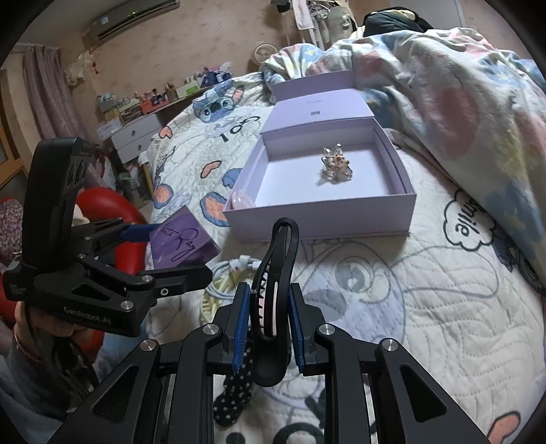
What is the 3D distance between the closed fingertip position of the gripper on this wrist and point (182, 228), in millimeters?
91

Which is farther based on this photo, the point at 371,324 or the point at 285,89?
the point at 285,89

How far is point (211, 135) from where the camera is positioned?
63.4 centimetres

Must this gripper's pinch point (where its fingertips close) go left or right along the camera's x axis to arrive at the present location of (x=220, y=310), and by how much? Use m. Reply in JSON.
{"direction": "left", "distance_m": 0.024}

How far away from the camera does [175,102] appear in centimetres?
122.3

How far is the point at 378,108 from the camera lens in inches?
13.82

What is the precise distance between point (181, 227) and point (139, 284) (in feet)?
0.251

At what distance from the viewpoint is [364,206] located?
19.8 cm

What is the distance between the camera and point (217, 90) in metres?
0.715

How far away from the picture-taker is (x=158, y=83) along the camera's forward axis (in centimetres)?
133.3

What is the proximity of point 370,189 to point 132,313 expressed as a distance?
0.986ft

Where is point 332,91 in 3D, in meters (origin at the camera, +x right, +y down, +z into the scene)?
(0.167, -0.374, 0.446)

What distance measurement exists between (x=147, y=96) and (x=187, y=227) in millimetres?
1935

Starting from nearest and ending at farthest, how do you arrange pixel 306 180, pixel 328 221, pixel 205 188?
pixel 328 221, pixel 306 180, pixel 205 188

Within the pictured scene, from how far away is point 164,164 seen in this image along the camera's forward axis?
553 mm

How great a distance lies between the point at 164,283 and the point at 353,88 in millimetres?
589

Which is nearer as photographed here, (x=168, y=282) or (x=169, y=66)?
(x=168, y=282)

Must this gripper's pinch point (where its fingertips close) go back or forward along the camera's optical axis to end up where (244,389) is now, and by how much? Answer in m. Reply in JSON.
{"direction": "forward", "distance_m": 0.023}

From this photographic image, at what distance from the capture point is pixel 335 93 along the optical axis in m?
0.426

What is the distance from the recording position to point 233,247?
0.945 ft

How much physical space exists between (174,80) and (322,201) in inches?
78.70

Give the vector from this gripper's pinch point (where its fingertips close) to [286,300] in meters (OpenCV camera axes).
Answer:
(0.008, 0.000, -0.019)

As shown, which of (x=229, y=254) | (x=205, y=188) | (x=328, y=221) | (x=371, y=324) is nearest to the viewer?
(x=371, y=324)

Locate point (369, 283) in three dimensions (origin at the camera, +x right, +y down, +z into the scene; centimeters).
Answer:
(10.3, 5.2, 19.7)

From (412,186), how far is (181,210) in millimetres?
238

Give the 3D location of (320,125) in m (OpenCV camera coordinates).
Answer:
(0.094, -0.198, 0.341)

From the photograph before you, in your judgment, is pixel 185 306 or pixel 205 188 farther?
pixel 205 188
